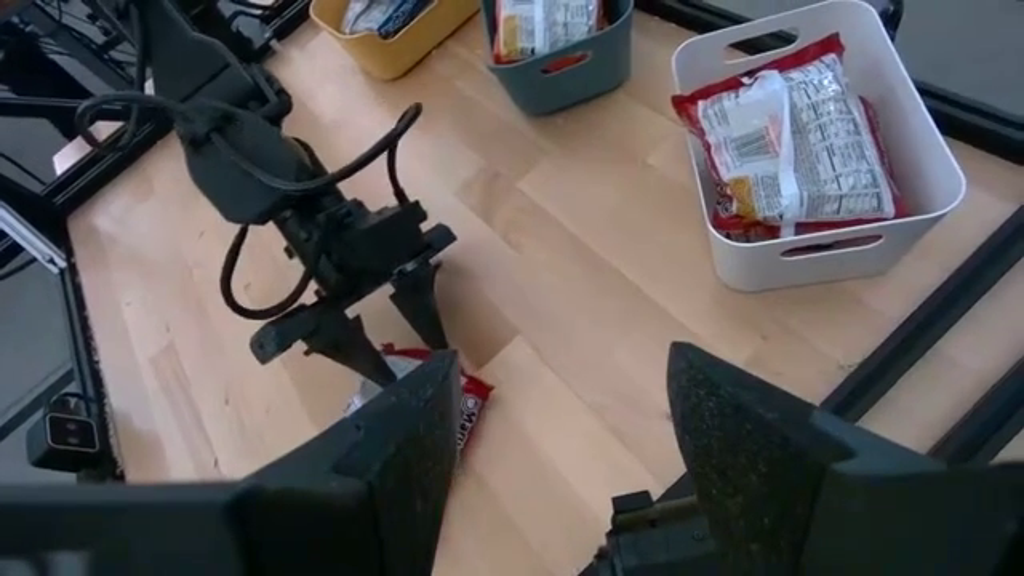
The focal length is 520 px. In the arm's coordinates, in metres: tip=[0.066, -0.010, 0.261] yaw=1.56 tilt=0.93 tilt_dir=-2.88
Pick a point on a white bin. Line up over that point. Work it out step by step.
White bin: at (756, 269)
Spot straight below the gripper: (674, 516)
Error right in the picture ≈ 0.079 m
Error up in the picture ≈ 0.146 m
Picture right, in the arm's axes = (cos(yaw), sin(yaw)) = (cos(1.56), sin(1.56)) = (0.011, 1.000)
Picture up, in the arm's axes = (-sin(yaw), cos(yaw)) = (-1.000, 0.011)
Move = error right × picture right + error up × picture up = 0.079 × (0.011, 1.000) + 0.146 × (-1.000, 0.011) = (-0.145, 0.081) m
New position = tip + move = (0.066, -0.010) + (-0.145, 0.081) = (-0.079, 0.071) m
Distance to move = √((-0.145)² + 0.081²) = 0.166 m
Lined up before moving (within 0.02 m)? 0.166 ≥ 0.02, so no
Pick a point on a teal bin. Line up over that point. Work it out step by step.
Teal bin: at (546, 90)
Spot straight below the gripper: (674, 516)
Error right in the picture ≈ -0.057 m
Error up in the picture ≈ 0.372 m
Picture right, in the arm's axes = (cos(yaw), sin(yaw)) = (cos(1.56), sin(1.56)) = (0.011, 1.000)
Picture up, in the arm's axes = (-sin(yaw), cos(yaw)) = (-1.000, 0.011)
Move = error right × picture right + error up × picture up = -0.057 × (0.011, 1.000) + 0.372 × (-1.000, 0.011) = (-0.373, -0.053) m
New position = tip + move = (0.066, -0.010) + (-0.373, -0.053) = (-0.307, -0.063) m
Distance to move = √((-0.373)² + (-0.053)²) = 0.377 m
Lined up before moving (within 0.02 m)? 0.377 ≥ 0.02, so no
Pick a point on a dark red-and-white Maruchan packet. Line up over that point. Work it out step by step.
Dark red-and-white Maruchan packet: at (780, 120)
Spot straight below the gripper: (674, 516)
Error right in the picture ≈ 0.112 m
Error up in the picture ≈ 0.232 m
Picture right, in the arm's axes = (cos(yaw), sin(yaw)) = (cos(1.56), sin(1.56)) = (0.011, 1.000)
Picture up, in the arm's axes = (-sin(yaw), cos(yaw)) = (-1.000, 0.011)
Move = error right × picture right + error up × picture up = 0.112 × (0.011, 1.000) + 0.232 × (-1.000, 0.011) = (-0.231, 0.115) m
New position = tip + move = (0.066, -0.010) + (-0.231, 0.115) = (-0.165, 0.105) m
Distance to move = √((-0.231)² + 0.115²) = 0.258 m
Lined up before moving (within 0.02 m)? 0.258 ≥ 0.02, so no
